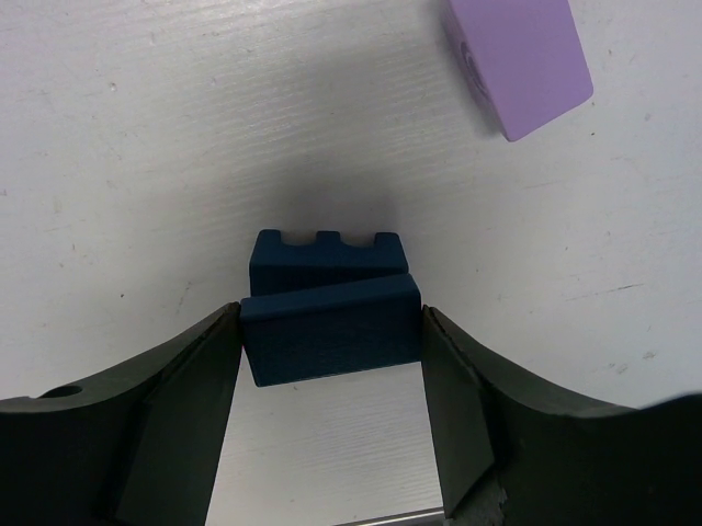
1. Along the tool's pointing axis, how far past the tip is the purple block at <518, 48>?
approximately 0.051 m
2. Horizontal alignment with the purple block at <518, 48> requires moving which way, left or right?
right
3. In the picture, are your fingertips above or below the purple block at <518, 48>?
below
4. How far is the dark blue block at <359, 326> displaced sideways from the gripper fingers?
0.009 m to the right
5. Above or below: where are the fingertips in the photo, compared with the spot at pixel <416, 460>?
above
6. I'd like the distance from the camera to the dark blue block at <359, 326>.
approximately 0.143 m
